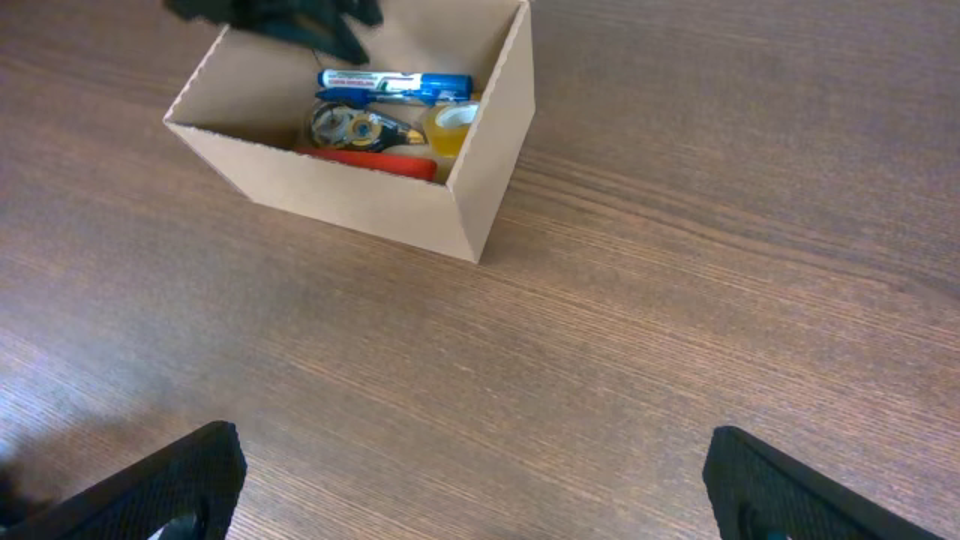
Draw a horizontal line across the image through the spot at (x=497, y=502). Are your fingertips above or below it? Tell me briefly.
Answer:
In the image, the fingertips are above the spot at (x=497, y=502).
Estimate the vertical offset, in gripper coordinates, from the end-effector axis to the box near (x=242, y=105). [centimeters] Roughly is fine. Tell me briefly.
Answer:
Move the gripper 3 centimeters up.
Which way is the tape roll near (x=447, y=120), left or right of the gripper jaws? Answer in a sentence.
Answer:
To grasp the tape roll near (x=447, y=120), the jaws have to slide left.
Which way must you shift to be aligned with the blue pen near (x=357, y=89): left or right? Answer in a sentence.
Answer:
To grasp the blue pen near (x=357, y=89), the jaws have to slide left.
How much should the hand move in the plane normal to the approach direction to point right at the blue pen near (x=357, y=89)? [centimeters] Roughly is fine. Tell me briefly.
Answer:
Go 10 centimeters to the left and 4 centimeters up.
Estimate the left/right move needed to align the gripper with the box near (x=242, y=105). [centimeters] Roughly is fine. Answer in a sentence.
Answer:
The left/right gap between the gripper fingers and the box near (x=242, y=105) measures 17 centimeters to the left.
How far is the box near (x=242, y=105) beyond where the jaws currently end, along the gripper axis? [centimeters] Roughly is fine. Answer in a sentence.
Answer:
The fingertips would draw even with the box near (x=242, y=105) after a forward move of 28 centimeters.
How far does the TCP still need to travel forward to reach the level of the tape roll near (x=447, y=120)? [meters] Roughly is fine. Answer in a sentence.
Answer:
Along the gripper's pointing direction, the tape roll near (x=447, y=120) lies ahead of the fingertips by 0.30 meters.
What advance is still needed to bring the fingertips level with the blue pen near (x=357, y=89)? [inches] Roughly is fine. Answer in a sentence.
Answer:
Counting only the direction the gripper points, the blue pen near (x=357, y=89) is ahead of the jaw tips by 13 inches.
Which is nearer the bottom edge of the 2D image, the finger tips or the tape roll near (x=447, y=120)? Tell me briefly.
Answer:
The finger tips are closer to the bottom edge than the tape roll near (x=447, y=120).
